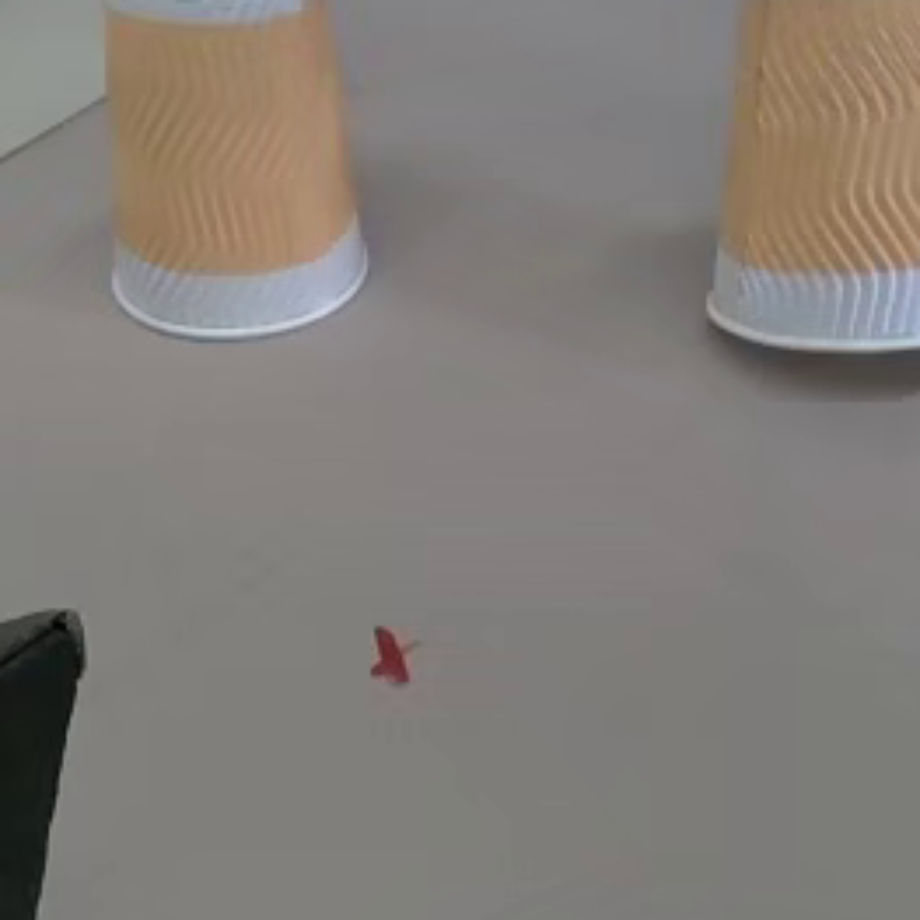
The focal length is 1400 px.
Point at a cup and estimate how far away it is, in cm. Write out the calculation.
Location: (236, 201)
Edge pixels: (112, 137), (343, 130)
Apparent size = √((343 - 112)² + (137 - 130)²) = 231 px
Actual size ≈ 5.7 cm
Distance = focal length × actual size / apparent size = 1400 × 5.7 / 231 = 34.5 cm
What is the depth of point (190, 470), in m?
0.315
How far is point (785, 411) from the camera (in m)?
0.327
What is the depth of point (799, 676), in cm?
26.2
